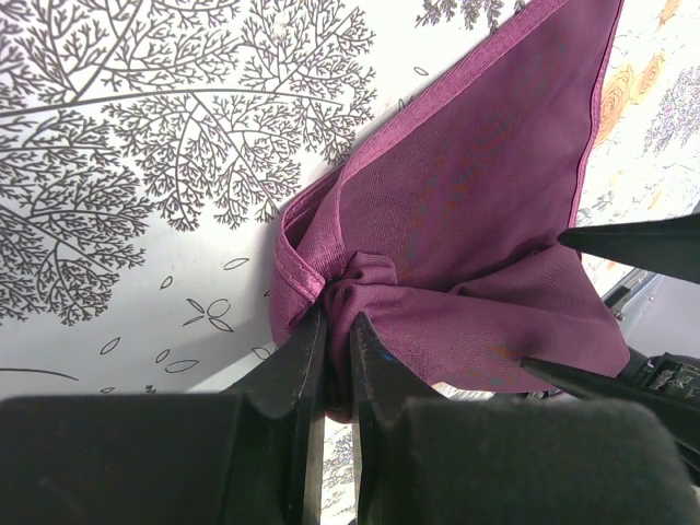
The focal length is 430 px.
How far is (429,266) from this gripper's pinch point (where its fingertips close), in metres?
0.058

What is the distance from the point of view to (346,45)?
109 mm

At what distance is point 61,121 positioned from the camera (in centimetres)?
7.9

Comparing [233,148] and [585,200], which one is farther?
[585,200]

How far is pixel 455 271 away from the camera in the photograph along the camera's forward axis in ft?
0.673

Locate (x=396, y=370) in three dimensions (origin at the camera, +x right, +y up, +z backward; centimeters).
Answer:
(1.2, -2.2, -9.0)

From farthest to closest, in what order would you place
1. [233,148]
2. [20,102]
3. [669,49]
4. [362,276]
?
[669,49] → [362,276] → [233,148] → [20,102]

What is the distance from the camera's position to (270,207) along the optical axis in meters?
0.119

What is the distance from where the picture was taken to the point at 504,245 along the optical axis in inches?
8.81

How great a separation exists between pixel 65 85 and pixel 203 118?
2.7 centimetres

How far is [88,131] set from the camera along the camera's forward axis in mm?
82

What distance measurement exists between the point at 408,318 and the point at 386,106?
80 mm

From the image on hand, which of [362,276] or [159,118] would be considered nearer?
[159,118]

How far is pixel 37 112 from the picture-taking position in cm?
7.6

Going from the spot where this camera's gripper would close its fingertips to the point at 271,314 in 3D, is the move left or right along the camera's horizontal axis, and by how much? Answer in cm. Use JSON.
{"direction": "left", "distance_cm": 2.1}

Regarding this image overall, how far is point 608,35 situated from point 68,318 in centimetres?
23.0

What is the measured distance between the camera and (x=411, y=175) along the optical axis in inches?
5.95

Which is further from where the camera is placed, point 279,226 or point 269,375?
point 279,226

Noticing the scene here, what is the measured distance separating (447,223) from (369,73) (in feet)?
0.268

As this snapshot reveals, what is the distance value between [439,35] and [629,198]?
0.934ft

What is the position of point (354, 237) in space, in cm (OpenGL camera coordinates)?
(0.5, 1.0, -14.9)

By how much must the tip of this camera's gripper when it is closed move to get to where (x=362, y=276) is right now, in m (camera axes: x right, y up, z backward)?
(0.009, 0.015, -0.004)

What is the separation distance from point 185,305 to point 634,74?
0.255 m

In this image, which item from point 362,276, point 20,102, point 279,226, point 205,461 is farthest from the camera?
point 362,276

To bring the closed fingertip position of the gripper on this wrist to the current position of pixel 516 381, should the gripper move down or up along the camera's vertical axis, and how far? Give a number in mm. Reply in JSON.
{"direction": "down", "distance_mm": 38}

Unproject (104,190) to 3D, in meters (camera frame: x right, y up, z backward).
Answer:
(-0.050, 0.016, -0.089)

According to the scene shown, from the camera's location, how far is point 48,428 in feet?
0.105
